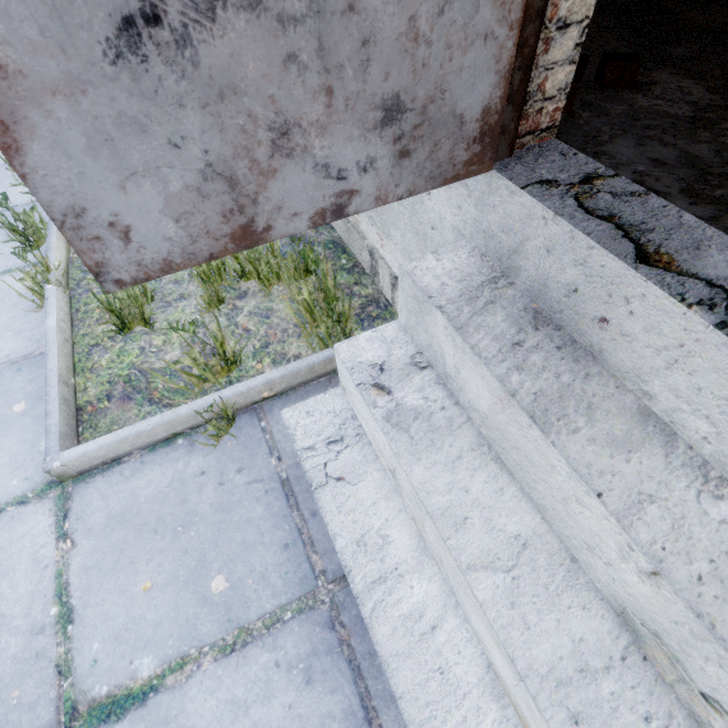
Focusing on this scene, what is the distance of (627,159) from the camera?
50.7 inches

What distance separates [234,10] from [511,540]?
141 centimetres

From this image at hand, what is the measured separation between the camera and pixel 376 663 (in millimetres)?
1525

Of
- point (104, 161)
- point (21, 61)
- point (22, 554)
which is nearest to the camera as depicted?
point (21, 61)

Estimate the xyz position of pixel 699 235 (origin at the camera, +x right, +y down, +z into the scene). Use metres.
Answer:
(0.86, -0.33, 1.05)

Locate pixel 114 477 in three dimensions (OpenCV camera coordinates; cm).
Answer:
(-123, 56, 202)

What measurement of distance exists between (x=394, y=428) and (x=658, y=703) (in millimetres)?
936

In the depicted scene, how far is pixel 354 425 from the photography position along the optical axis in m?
1.78

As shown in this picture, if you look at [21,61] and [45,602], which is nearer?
[21,61]

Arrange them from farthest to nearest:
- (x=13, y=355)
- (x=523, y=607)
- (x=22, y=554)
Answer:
(x=13, y=355) > (x=22, y=554) > (x=523, y=607)

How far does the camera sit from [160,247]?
39.4 inches

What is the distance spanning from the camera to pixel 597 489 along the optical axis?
0.97 metres

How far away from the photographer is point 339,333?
219cm

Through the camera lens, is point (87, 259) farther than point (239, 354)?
No

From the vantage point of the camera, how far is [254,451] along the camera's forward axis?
206cm

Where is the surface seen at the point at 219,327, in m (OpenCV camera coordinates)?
(-0.75, -0.19, 2.10)

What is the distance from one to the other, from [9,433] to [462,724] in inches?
98.8

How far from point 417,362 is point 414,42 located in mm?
996

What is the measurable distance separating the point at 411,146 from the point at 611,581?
124 cm

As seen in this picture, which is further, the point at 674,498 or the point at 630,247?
the point at 630,247

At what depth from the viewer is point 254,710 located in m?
1.46

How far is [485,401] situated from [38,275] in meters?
3.02

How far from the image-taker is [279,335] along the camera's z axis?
2.53 m
